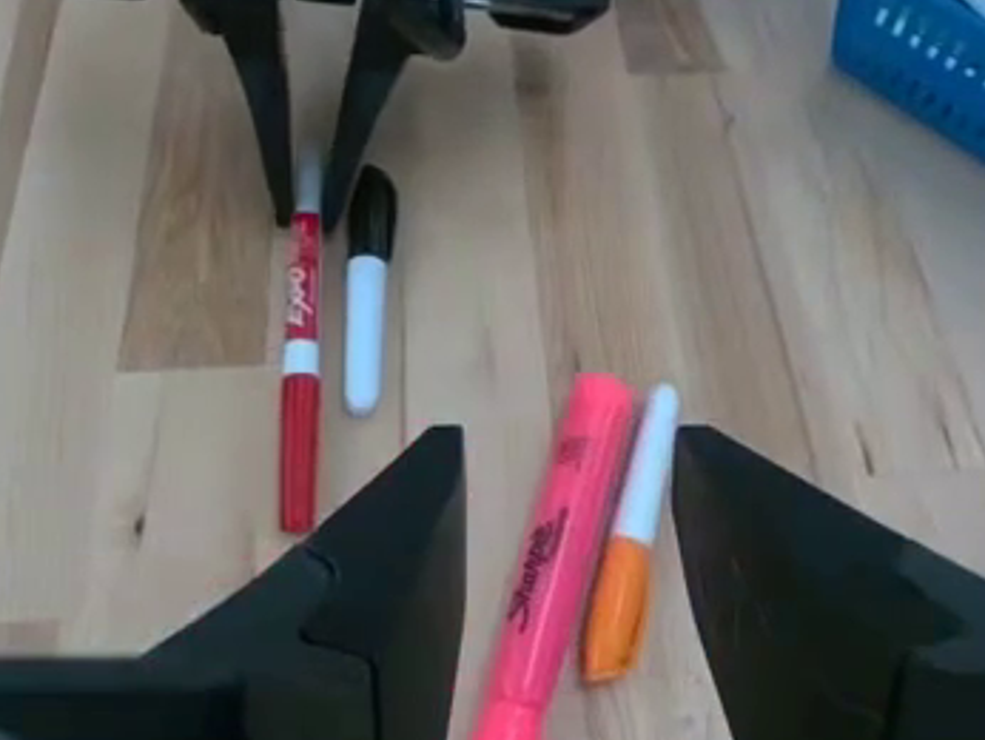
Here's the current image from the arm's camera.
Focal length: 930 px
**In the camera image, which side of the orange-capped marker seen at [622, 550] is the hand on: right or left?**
Left.

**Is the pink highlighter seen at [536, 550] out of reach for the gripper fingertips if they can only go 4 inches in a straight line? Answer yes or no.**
Yes.

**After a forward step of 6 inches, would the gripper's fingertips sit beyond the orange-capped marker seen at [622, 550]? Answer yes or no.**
Yes.

